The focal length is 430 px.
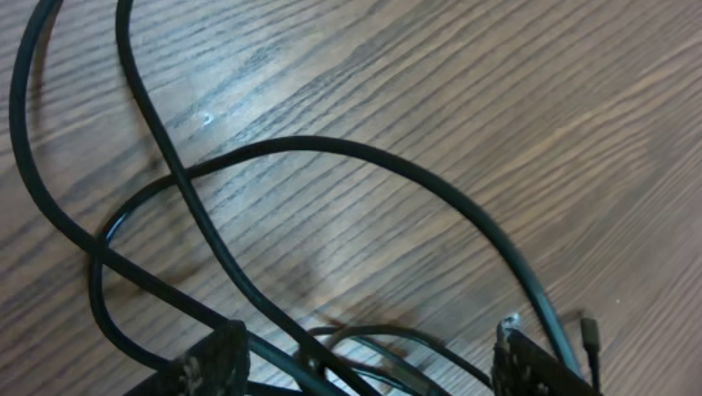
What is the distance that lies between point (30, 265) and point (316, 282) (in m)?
0.121

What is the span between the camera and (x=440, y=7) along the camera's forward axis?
0.236 meters

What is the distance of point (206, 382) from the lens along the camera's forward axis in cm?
7.4

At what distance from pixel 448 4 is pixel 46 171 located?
0.701 ft

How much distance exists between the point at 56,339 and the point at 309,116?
146 millimetres

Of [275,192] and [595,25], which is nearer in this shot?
[275,192]

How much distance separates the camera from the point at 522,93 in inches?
10.27

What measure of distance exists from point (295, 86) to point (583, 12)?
20.8cm

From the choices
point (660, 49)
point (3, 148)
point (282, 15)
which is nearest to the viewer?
point (3, 148)

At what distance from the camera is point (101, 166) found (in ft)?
0.607

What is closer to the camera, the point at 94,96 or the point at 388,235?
the point at 94,96

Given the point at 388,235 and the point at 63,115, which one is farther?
the point at 388,235

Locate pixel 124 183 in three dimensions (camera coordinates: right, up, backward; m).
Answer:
(-0.097, 0.006, -0.188)

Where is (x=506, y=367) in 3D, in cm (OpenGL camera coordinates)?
(3.2, -3.5, -8.5)

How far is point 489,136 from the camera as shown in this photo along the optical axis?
25.4 cm

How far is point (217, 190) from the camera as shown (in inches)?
7.94

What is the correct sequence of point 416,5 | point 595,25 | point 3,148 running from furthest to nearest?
point 595,25, point 416,5, point 3,148

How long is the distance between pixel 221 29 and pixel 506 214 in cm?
19.2

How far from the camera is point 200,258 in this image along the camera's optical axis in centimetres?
20.1

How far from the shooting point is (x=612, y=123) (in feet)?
0.955

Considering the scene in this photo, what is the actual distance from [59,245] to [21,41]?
0.082 metres

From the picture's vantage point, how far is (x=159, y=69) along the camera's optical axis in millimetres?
190

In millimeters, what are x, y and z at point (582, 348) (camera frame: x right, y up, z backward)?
(168, -108, -294)
